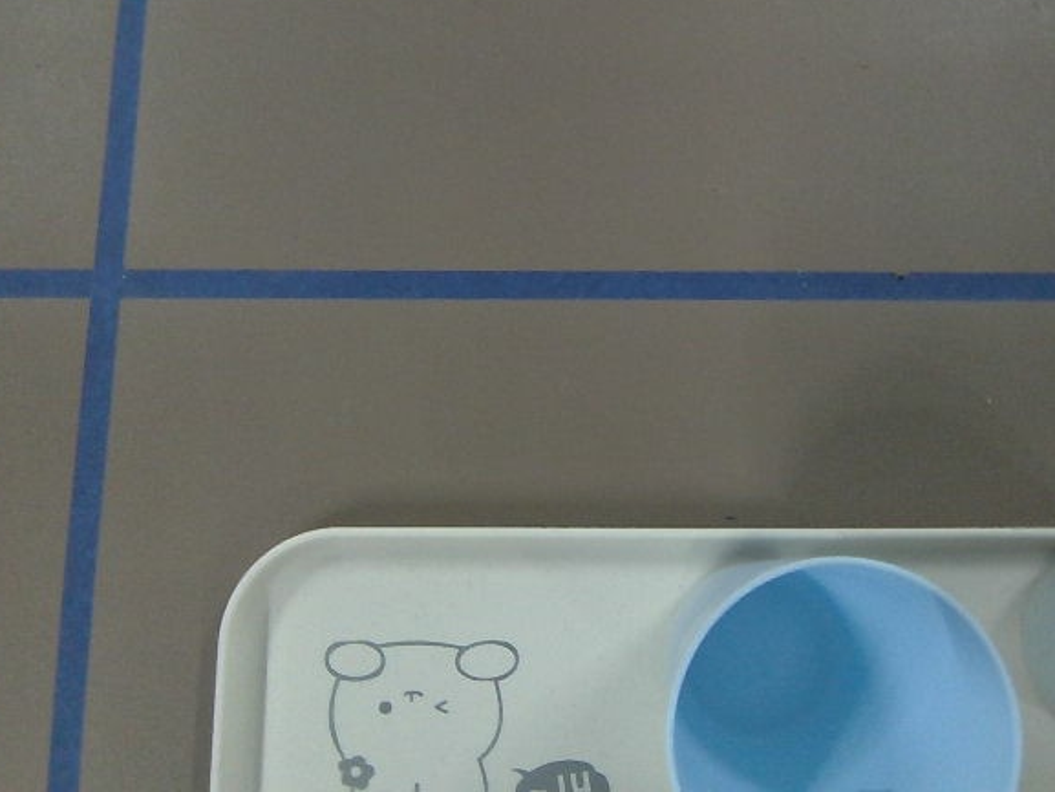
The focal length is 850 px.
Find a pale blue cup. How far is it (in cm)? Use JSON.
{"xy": [831, 674], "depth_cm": 26.1}
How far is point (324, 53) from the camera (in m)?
0.296
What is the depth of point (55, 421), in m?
0.277
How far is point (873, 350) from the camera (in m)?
0.282
